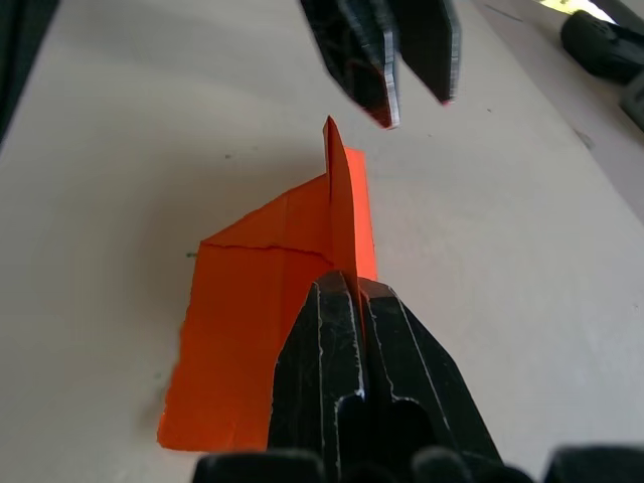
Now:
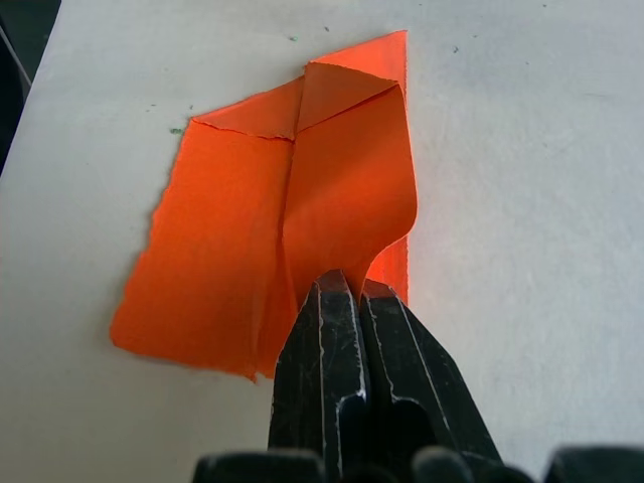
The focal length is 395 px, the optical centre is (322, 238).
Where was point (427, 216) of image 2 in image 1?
hidden
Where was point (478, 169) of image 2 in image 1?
hidden
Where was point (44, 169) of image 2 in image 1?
out of view
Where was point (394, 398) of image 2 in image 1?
on the gripper
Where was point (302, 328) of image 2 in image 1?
on the gripper
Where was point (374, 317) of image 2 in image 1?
on the gripper
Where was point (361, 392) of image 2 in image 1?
on the gripper
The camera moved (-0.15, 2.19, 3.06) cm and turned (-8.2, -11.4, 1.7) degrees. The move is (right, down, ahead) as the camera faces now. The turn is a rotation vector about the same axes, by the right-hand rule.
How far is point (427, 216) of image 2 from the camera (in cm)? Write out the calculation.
Match in image 1: hidden, so can't triangulate
Estimated depth ~ 12.9 cm
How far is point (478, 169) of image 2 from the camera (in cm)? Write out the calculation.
Match in image 1: hidden, so can't triangulate
Estimated depth ~ 14.1 cm
